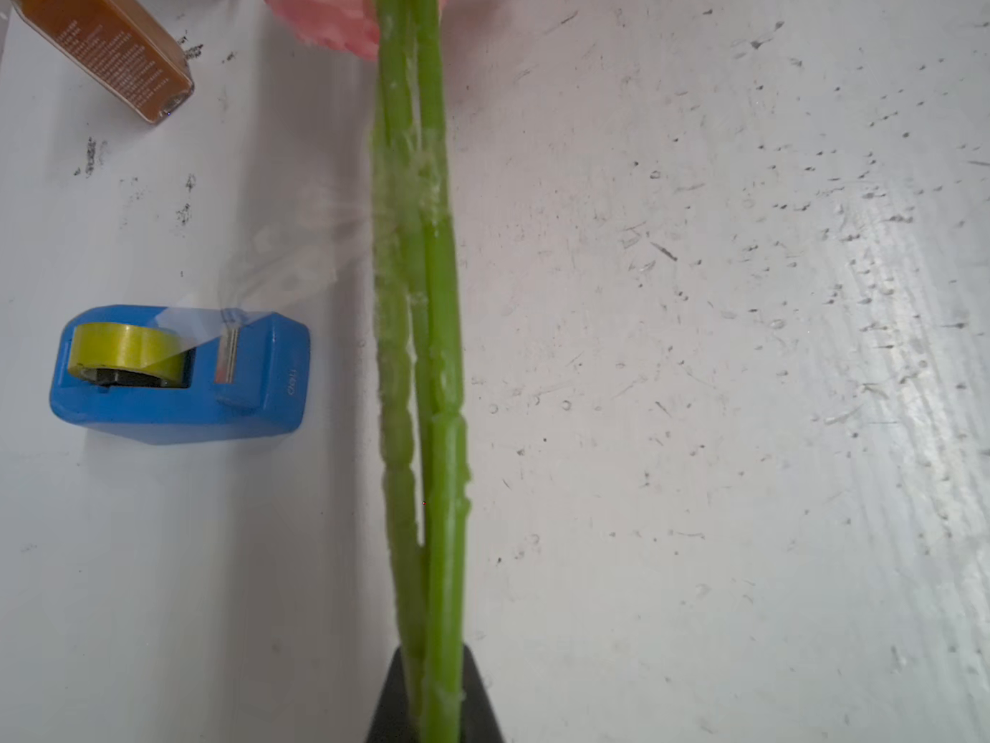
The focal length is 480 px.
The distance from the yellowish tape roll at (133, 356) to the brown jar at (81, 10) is 20 cm.
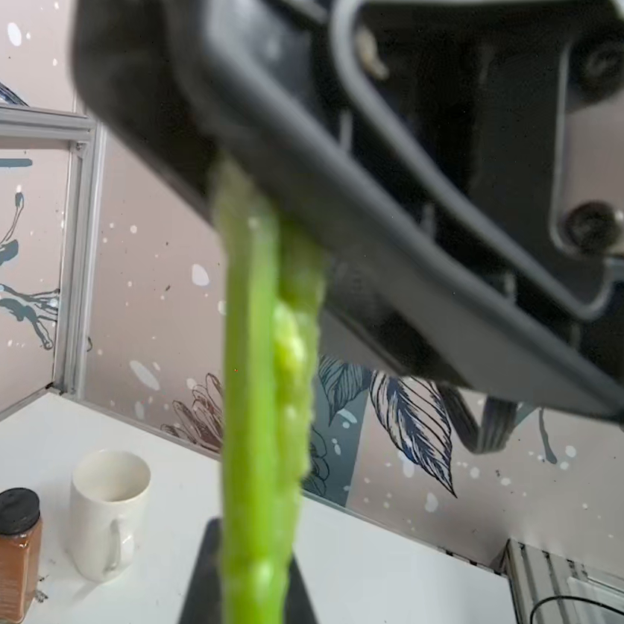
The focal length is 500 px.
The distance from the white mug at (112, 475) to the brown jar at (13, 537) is 13 cm.
